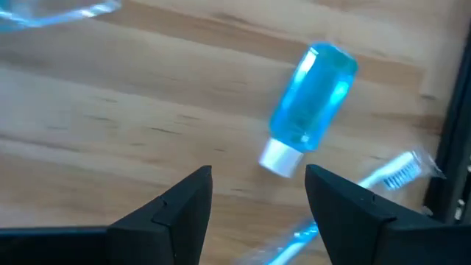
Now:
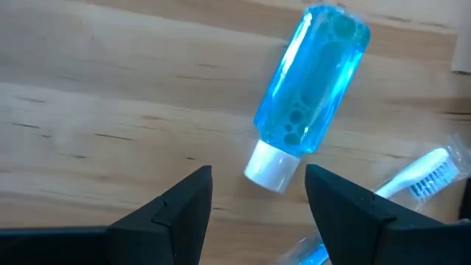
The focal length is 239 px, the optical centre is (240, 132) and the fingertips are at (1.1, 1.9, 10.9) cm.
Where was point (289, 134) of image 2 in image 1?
[296, 135]
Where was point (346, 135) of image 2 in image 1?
[339, 138]
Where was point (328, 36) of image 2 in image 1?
[326, 66]
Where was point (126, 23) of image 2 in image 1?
[178, 47]
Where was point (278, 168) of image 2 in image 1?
[287, 160]
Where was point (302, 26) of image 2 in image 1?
[307, 56]
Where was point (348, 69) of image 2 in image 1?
[341, 90]
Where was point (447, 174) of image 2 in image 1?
[412, 172]
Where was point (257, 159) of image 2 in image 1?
[270, 152]
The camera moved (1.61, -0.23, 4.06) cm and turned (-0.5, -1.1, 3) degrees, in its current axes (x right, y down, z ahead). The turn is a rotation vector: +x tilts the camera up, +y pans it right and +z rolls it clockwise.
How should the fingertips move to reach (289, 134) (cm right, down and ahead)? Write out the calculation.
Match in image 1: (296, 135)
Lens distortion: small
With the camera's turn undone = (296, 135) rotated by (0.5, 1.1, -3) degrees = (301, 130)
Shift in x = 301 - 289 = 12 px
Pixels from centre = 301 - 240 = 61 px
Depth = (focal length * move right - pixels from centre * move ahead) / shift = (239 * 1.61 - 61 * 4.06) / 12 = (384.79 - 247.66) / 12 = 137.13 / 12 = 11.4 cm
Right of the camera = (x - centre x) * depth / focal length = (289 - 240) * 11.4 / 239 = 2.3 cm
Down from the camera = (y - centre y) * depth / focal length = (134 - 132) * 11.4 / 239 = 0.1 cm
From the fingertips = (right, down, depth) - fingertips = (2.3, 0.1, 11.4) - (1.1, 1.9, 10.9) = (1.2, -1.8, 0.5) cm
Is that point where the fingertips would close? maybe
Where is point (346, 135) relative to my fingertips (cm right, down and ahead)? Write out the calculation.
Match in image 1: (339, 138)
Lens distortion: small
With the camera's turn undone = (339, 138) rotated by (0.5, 1.1, -3) degrees = (345, 131)
Shift in y = 131 - 135 = -4 px, too small to triangulate
Estimated depth ≈ 13.4 cm
Right of the camera = (x - centre x) * depth / focal length = (346 - 240) * 13.4 / 239 = 5.9 cm
Down from the camera = (y - centre y) * depth / focal length = (135 - 132) * 13.4 / 239 = 0.2 cm
From the fingertips = (right, down, depth) - fingertips = (5.9, 0.2, 13.4) - (1.1, 1.9, 10.9) = (4.8, -1.7, 2.5) cm
Is that point where the fingertips would close? no
